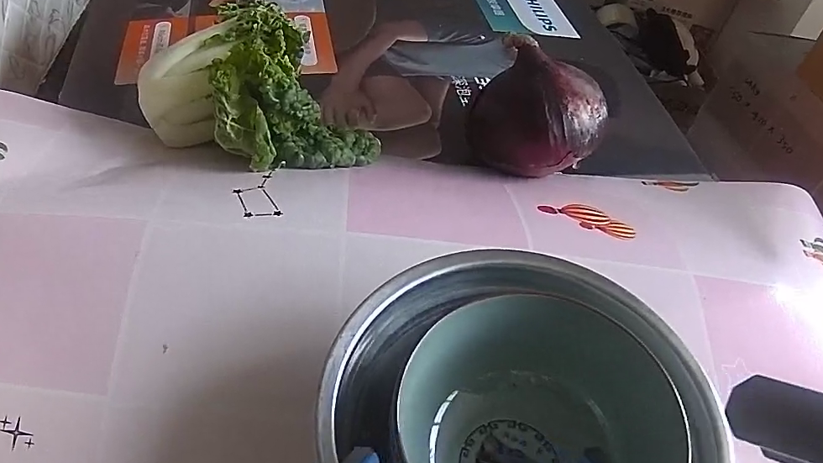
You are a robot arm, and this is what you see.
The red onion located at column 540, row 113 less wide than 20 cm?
Yep.
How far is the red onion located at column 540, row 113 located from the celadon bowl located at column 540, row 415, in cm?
22.7
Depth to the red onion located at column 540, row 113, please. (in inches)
15.8
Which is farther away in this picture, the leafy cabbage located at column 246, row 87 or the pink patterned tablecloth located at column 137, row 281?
leafy cabbage
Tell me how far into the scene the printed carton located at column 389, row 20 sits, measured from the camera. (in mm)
543
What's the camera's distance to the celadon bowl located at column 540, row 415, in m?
0.258
